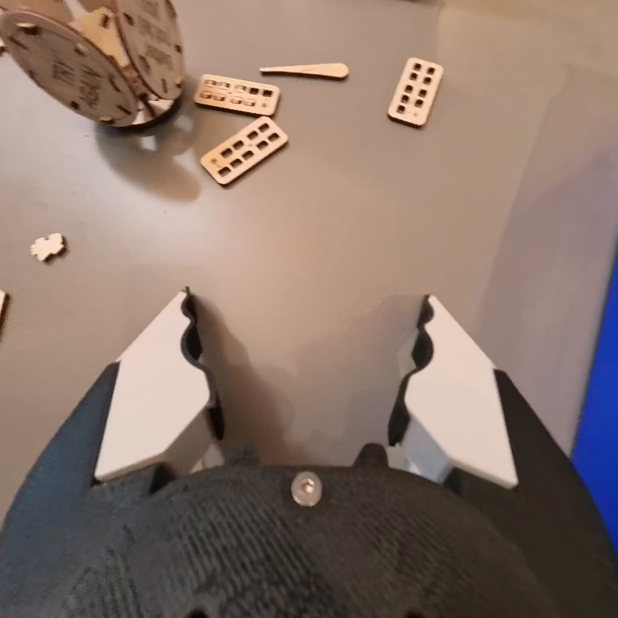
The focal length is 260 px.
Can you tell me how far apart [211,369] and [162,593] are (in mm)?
105

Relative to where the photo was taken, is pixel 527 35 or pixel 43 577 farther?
pixel 527 35

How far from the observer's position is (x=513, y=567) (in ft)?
0.134

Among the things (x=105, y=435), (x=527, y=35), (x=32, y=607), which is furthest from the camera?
(x=527, y=35)

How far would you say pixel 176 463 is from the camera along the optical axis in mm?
61

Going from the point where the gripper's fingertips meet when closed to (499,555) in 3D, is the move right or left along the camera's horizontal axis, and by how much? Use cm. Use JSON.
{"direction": "right", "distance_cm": 3.1}

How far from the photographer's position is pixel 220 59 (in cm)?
18.4

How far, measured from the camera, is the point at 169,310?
0.354ft

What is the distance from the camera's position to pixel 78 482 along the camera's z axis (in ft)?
0.177

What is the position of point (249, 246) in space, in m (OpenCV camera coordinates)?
(-0.035, -0.037, 0.154)

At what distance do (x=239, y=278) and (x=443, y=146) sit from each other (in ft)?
0.518

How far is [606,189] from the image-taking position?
164mm

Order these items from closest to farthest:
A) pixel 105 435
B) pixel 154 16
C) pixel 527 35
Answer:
pixel 105 435 < pixel 154 16 < pixel 527 35

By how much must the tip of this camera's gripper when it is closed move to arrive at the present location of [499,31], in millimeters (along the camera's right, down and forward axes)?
(141, -191, 40)

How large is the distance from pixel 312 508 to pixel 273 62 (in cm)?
25.2

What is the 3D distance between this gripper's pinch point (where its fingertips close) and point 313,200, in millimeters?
54

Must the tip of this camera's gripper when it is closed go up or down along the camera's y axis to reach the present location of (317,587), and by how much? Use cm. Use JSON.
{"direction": "down", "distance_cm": 5.6}

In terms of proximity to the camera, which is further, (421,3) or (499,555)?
(421,3)

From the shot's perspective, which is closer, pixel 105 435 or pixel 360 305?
pixel 105 435

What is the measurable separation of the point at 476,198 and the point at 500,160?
0.034m

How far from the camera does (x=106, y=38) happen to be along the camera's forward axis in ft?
0.506

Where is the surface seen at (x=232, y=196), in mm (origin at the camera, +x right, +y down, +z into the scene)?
(-47, -70, 161)

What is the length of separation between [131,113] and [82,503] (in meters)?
0.187

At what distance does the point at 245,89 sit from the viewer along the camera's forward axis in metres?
0.176

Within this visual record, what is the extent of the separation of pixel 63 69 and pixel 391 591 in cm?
22.6

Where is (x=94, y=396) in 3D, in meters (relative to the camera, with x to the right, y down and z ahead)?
(-0.059, 0.024, 0.072)

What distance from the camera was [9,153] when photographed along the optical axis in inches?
6.48
